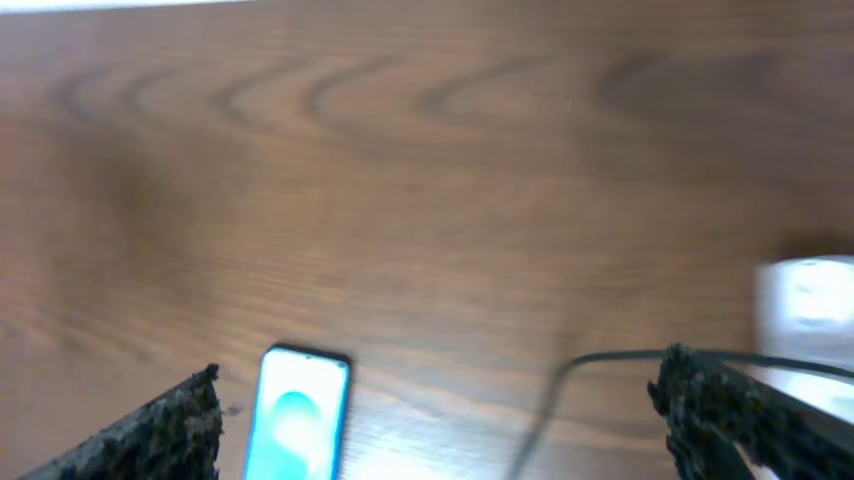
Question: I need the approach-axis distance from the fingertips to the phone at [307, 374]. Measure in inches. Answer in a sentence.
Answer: Along where the gripper points, the separation between its tips and the phone at [307, 374] is 7.6in.

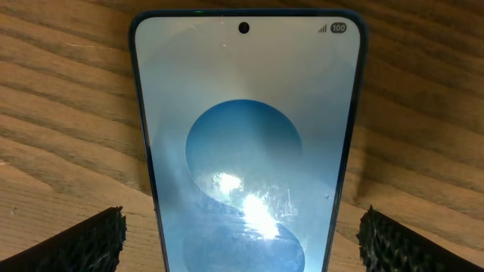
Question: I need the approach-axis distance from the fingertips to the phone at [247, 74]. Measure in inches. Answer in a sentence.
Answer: Along where the gripper points, the separation between its tips and the phone at [247, 74] is 0.5in.

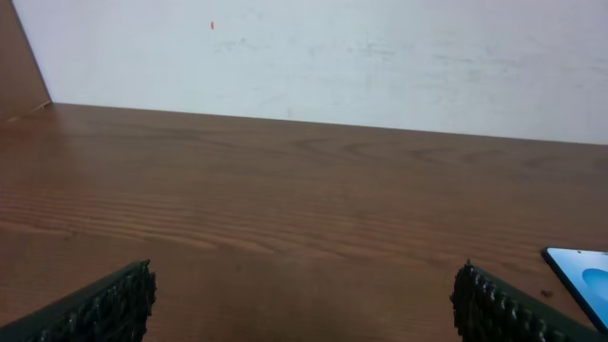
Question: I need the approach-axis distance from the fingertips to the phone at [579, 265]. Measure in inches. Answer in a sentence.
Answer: Along where the gripper points, the separation between its tips and the phone at [579, 265] is 6.8in.

